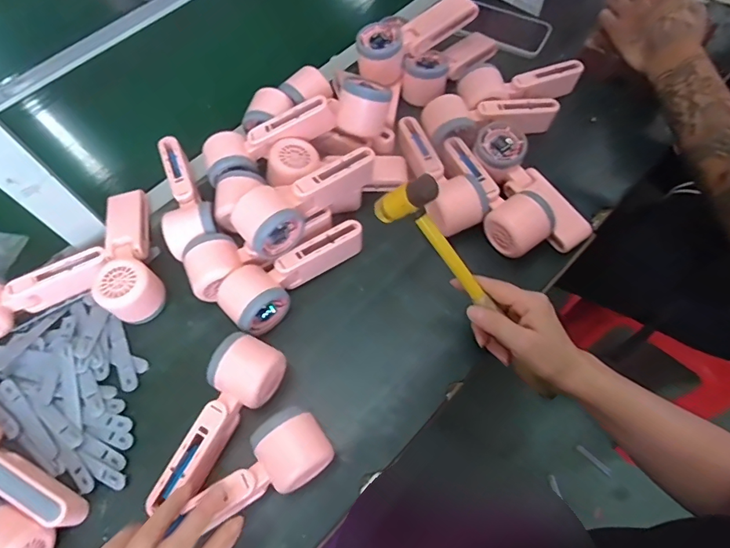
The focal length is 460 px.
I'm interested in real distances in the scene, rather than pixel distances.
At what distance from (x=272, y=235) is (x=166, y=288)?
15.9 centimetres

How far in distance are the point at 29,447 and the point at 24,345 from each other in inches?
4.18

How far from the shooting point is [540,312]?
0.41 meters

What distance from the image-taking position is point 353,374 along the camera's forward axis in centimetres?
46.8

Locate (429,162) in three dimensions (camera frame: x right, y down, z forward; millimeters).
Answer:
(75, -130, 535)

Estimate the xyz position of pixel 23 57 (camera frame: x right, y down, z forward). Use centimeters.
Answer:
(-66.9, -42.3, 89.3)

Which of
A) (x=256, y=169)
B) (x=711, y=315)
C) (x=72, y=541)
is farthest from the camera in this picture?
(x=711, y=315)

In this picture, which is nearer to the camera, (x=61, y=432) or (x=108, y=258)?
(x=61, y=432)

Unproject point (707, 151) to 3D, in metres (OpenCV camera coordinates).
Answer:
(0.360, -0.130, 0.484)

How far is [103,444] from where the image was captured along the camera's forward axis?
0.43 meters

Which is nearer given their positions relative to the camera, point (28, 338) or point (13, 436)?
point (13, 436)

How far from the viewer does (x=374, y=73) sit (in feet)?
1.98

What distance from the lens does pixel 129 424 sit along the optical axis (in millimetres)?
447

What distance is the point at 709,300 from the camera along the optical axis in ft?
2.03

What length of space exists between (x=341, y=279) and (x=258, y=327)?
0.344 feet

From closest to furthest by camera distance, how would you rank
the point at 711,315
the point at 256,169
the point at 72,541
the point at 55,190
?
the point at 72,541, the point at 55,190, the point at 256,169, the point at 711,315

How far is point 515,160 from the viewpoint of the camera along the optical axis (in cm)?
52.2

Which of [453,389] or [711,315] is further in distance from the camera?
[711,315]

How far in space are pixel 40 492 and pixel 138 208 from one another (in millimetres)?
303

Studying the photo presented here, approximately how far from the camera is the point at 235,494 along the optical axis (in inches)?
14.67

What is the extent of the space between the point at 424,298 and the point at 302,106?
0.26 meters

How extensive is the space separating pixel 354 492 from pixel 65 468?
10.79 inches

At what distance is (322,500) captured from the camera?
16.17 inches
